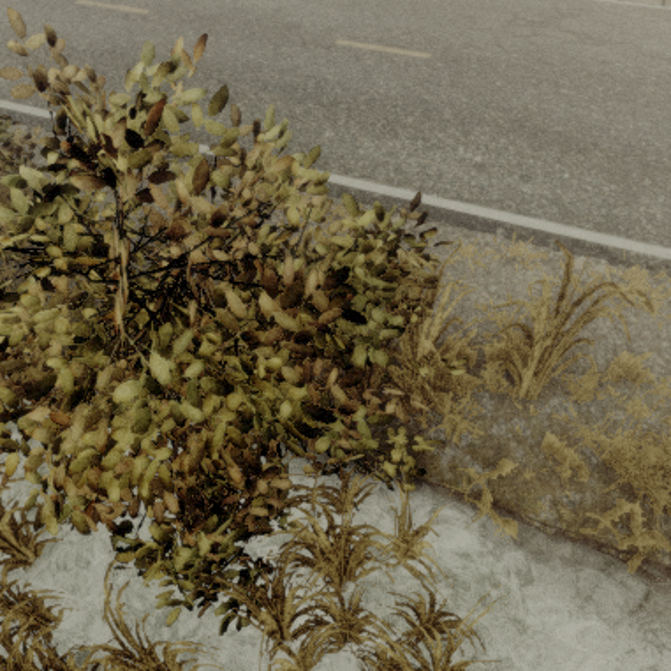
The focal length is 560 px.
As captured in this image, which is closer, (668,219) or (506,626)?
(506,626)

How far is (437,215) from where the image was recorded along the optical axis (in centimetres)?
760

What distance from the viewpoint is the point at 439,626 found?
430cm

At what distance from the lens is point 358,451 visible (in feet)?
12.0

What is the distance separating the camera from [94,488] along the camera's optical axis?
327cm

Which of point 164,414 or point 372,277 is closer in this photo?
point 164,414

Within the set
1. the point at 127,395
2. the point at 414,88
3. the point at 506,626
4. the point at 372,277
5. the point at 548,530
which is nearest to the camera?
the point at 127,395

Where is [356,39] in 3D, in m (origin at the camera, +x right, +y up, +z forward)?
(0.38, 5.38, 10.47)

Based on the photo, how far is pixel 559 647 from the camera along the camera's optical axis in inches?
187

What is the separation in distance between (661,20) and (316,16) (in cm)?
648

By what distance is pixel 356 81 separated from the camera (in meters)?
9.52

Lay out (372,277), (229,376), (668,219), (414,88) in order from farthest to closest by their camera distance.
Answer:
(414,88)
(668,219)
(372,277)
(229,376)

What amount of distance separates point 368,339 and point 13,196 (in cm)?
227

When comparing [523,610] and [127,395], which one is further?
[523,610]

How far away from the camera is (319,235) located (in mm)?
3711

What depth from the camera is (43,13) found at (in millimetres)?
11667

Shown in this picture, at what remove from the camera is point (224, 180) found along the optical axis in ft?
11.1

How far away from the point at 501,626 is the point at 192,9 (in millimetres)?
12066

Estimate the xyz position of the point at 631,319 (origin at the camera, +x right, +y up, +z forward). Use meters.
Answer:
(3.38, 0.17, 6.47)

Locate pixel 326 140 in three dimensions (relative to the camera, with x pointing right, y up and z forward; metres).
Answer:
(-0.14, 2.93, 8.59)

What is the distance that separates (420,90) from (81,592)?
8.44 meters

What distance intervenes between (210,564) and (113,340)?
6.09 feet

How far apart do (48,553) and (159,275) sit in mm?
3432
